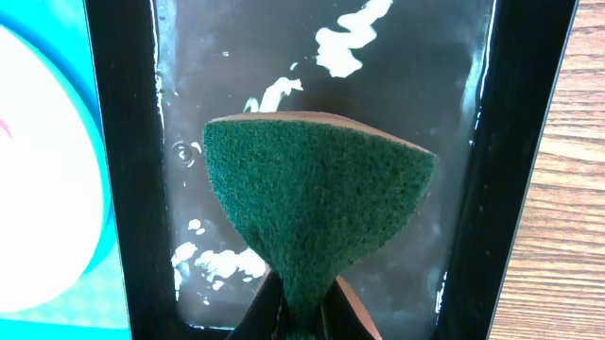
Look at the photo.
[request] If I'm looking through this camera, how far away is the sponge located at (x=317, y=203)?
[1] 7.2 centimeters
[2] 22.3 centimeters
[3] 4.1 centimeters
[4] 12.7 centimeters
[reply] 1
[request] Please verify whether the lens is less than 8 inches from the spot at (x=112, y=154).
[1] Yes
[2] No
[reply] 1
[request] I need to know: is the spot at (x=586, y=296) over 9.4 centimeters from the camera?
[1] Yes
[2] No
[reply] 1
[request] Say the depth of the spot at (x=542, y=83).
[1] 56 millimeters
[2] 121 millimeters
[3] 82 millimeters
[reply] 2
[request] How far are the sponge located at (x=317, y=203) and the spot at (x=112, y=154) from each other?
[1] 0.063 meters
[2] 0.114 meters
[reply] 2
